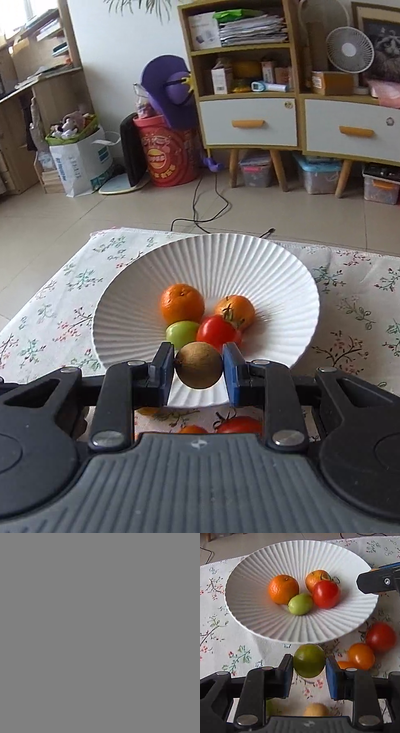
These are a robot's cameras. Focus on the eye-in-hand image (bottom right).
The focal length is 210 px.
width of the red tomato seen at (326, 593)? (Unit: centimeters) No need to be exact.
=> 4cm
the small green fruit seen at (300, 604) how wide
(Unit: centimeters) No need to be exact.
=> 3cm
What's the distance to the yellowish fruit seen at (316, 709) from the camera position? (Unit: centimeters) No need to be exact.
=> 18cm
